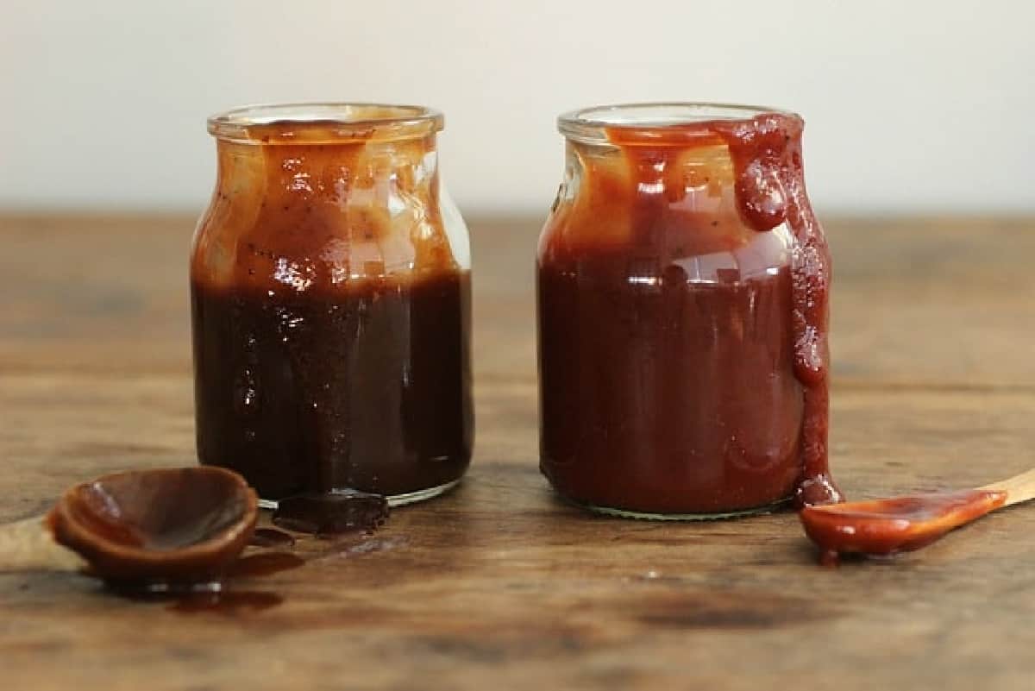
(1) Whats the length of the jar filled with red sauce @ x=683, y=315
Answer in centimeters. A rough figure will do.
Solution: 8 cm.
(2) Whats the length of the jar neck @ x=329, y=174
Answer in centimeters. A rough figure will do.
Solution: 5 cm.
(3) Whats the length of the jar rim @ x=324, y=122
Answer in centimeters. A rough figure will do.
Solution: 5 cm.
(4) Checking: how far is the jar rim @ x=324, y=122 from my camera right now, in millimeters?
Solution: 472 mm.
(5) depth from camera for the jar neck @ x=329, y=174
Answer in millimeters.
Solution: 471 mm.
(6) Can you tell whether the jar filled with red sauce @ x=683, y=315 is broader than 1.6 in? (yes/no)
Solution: Yes.
